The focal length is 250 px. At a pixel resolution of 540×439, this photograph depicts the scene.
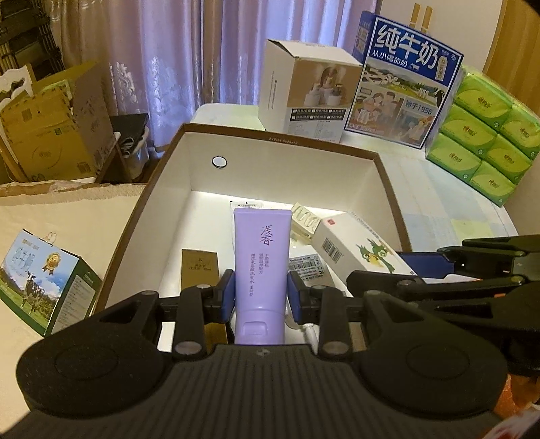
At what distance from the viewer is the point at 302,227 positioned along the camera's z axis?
0.977ft

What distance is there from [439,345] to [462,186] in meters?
0.609

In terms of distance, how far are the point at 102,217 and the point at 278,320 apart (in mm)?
711

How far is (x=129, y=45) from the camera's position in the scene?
39.85 inches

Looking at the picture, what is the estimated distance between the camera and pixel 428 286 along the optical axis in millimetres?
99

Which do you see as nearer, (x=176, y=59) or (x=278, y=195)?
(x=278, y=195)

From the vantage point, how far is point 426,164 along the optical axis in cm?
49.5

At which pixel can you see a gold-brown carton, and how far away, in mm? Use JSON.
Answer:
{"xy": [199, 267], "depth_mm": 223}

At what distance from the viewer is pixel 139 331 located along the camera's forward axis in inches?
2.52

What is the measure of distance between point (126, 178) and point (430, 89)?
1349mm

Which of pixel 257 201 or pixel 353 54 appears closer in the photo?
pixel 257 201

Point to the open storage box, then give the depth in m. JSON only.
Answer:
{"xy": [360, 174], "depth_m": 0.311}

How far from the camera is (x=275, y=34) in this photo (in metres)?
1.054

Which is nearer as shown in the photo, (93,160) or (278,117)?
(278,117)

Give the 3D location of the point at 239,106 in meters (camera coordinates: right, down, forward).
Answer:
(-0.055, -0.252, 0.551)

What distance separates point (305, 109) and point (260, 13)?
1012 mm

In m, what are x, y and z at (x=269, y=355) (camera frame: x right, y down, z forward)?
(0.002, 0.036, 0.058)

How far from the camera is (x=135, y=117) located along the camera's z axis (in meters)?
1.330

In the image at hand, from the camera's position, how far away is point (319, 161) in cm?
30.4
